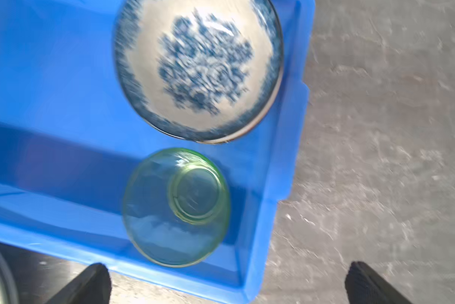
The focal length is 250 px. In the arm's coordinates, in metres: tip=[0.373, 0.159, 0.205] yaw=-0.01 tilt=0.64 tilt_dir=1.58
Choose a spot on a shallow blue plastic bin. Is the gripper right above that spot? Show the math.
Shallow blue plastic bin: at (14, 139)
Spot straight below the gripper: (227, 217)
Offset right in the picture ≈ -0.248 m
Offset up in the picture ≈ 0.083 m
Picture right, in the arm's axes = (cos(yaw), sin(yaw)) = (cos(-0.01), sin(-0.01)) = (1.000, -0.010)
Picture up, in the arm's axes = (-sin(yaw), cos(yaw)) = (0.010, 1.000)
Move = offset right × picture right + offset up × picture up = -0.248 × (1.000, -0.010) + 0.083 × (0.010, 1.000) = (-0.247, 0.085) m
Target = tip + move = (0.373, 0.159) + (-0.247, 0.085) = (0.126, 0.244) m
Length of the move = √((-0.247)² + 0.085²) = 0.261 m
Lined up (within 0.02 m)? 0.261 ≥ 0.02, so no
